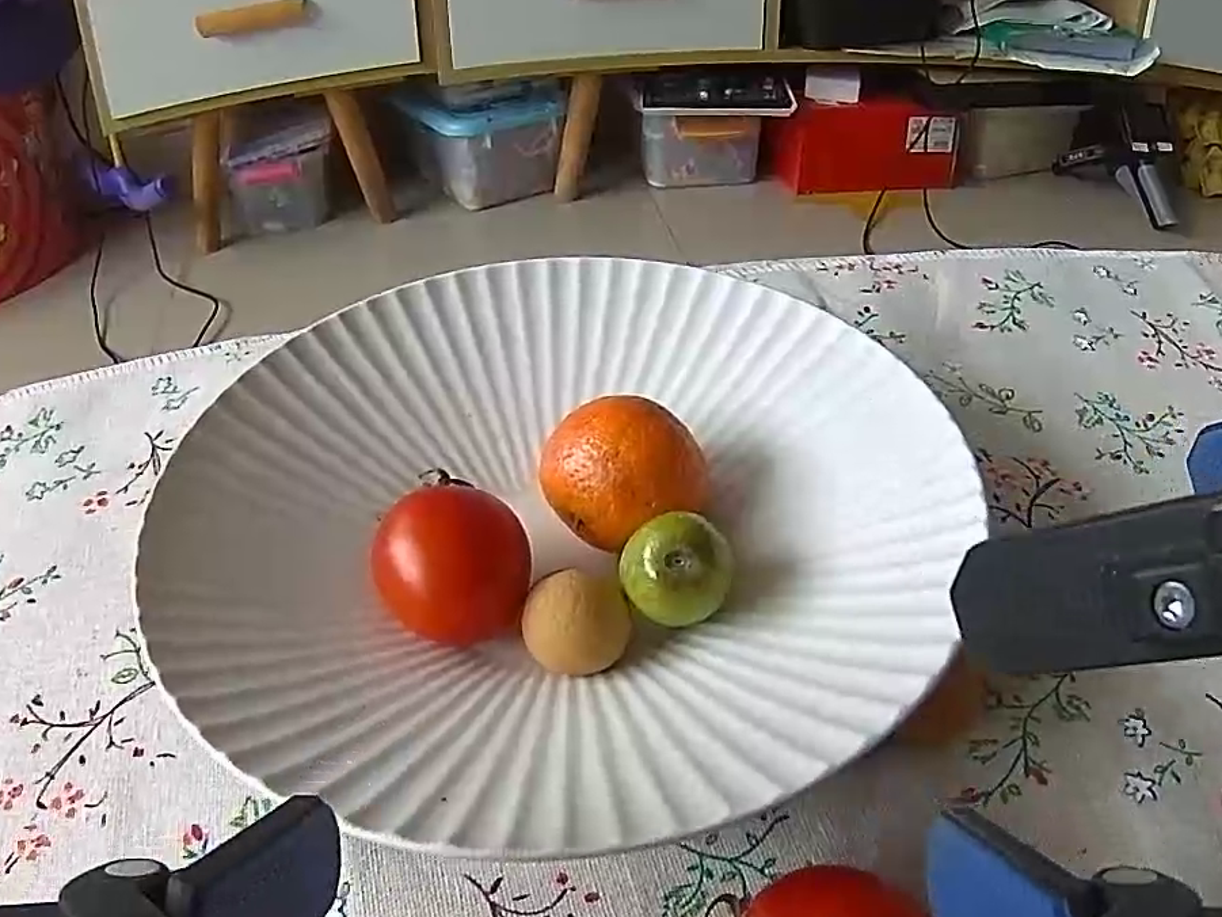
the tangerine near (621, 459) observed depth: 0.246m
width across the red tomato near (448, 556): 0.039m
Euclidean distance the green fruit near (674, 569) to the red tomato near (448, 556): 0.052m
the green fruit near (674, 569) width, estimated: 0.026m
